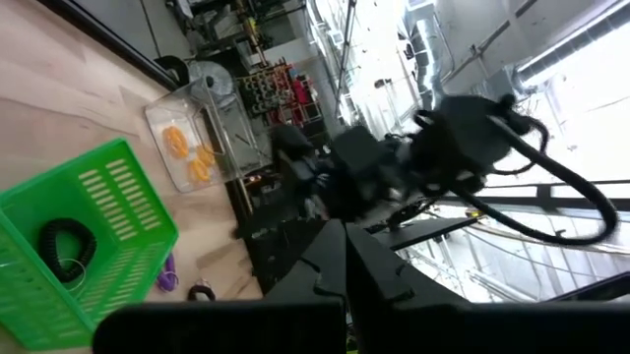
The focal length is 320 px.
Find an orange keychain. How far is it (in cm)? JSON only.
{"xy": [175, 143], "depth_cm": 55.6}
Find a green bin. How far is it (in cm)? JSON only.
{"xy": [94, 191], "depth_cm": 31.1}
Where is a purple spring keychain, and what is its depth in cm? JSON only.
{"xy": [167, 278], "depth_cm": 39.7}
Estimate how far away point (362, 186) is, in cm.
26.6
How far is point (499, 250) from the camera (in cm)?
353.5
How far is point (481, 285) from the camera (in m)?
3.704
